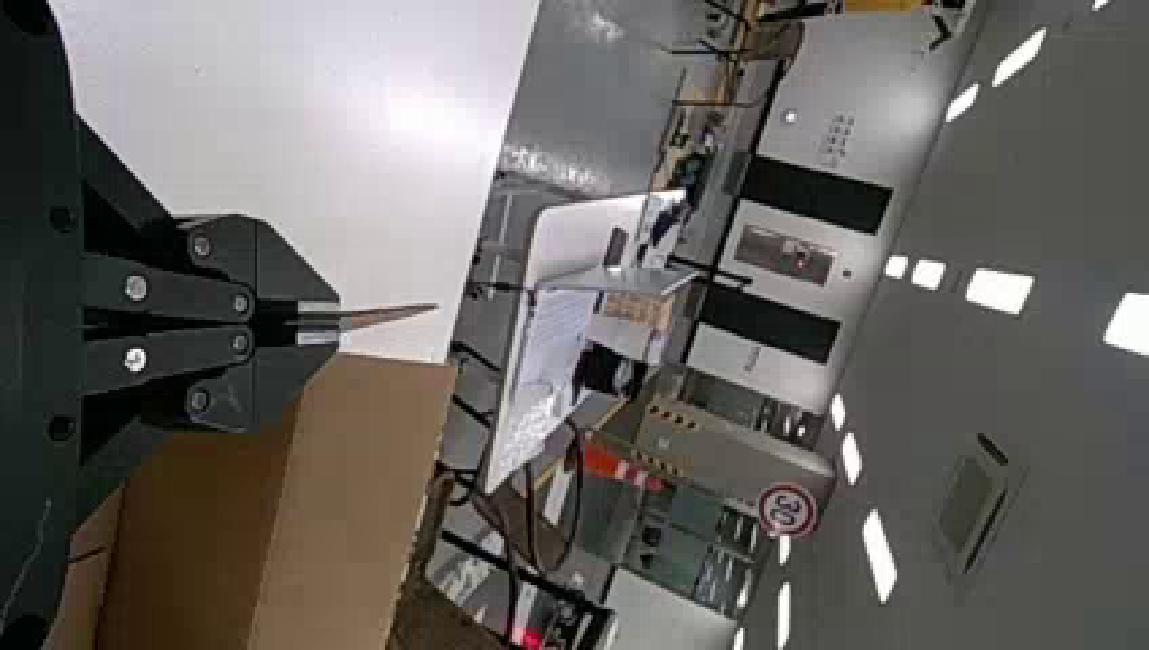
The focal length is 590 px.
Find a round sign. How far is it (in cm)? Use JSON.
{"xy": [787, 507], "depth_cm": 463.3}
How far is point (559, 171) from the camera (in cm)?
289.1
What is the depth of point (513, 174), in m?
2.427
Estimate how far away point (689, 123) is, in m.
4.740
